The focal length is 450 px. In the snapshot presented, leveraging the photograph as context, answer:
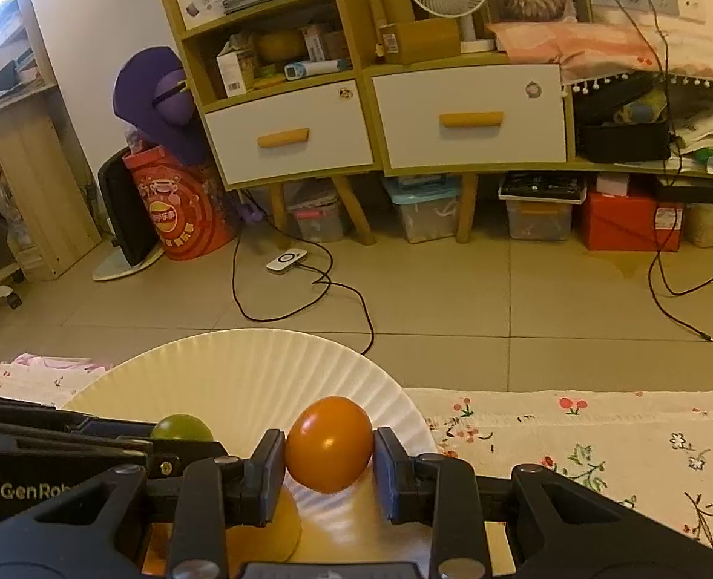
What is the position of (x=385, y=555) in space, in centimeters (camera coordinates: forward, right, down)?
(12.9, 1.1, 8.7)

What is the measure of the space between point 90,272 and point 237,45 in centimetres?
96.7

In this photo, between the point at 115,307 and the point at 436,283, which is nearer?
the point at 436,283

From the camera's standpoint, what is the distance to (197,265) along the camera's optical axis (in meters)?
1.20

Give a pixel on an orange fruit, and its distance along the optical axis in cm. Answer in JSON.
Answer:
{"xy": [329, 451], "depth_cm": 13.1}

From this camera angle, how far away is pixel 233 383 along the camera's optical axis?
21.9 cm

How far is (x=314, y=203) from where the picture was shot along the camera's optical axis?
3.486 ft

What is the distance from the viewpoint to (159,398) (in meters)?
0.22

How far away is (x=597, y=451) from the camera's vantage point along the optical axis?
6.73 inches

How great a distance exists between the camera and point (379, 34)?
2.631 feet

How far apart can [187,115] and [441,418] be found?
104.3 centimetres

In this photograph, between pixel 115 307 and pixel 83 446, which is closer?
pixel 83 446

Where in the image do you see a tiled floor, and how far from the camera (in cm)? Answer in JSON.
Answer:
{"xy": [514, 300], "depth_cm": 80.2}

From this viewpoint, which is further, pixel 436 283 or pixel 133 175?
pixel 133 175

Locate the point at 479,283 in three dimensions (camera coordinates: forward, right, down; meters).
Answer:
(0.866, 0.241, -0.015)

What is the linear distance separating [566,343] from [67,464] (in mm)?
729

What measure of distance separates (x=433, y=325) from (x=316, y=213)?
442 mm

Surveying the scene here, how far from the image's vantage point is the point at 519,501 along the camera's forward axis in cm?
7.9

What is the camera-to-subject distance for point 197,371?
0.23m

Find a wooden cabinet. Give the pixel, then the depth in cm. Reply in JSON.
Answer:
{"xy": [393, 118], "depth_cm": 85.1}
